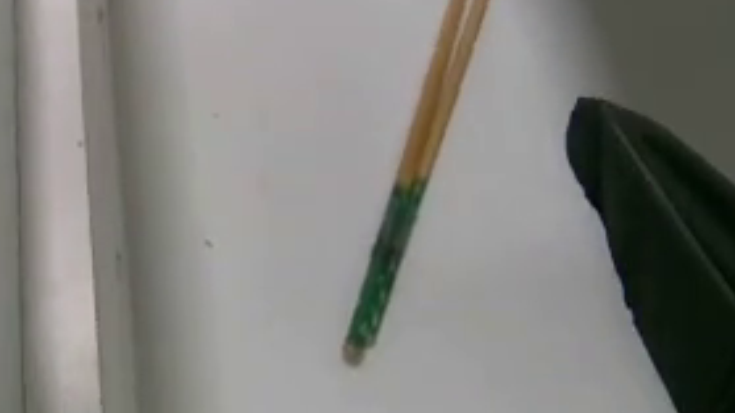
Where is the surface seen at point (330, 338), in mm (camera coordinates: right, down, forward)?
(-15, 51, 341)

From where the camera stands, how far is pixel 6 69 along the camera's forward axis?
8.55 inches

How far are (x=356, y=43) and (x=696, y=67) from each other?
150 mm

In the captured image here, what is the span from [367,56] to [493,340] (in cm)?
13.6

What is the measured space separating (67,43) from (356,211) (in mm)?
159

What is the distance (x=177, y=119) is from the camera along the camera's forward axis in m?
0.37

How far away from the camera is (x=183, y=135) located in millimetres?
368

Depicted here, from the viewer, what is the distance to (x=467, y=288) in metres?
0.36

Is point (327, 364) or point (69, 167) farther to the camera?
point (327, 364)

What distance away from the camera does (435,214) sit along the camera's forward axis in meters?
0.37

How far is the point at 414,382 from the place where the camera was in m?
0.34

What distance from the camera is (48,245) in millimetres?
212

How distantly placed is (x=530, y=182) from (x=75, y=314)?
223 mm

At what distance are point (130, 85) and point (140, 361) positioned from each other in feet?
0.41

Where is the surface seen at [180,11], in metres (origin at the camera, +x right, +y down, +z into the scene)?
(-0.087, -0.092, 0.392)

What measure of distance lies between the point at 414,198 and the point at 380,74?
62 millimetres

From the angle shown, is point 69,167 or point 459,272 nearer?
point 69,167

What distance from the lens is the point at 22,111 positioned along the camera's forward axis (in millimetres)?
222

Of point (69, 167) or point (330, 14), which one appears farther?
point (330, 14)

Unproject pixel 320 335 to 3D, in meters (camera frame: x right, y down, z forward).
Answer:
(-0.019, 0.050, 0.341)

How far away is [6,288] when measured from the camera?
0.19 metres
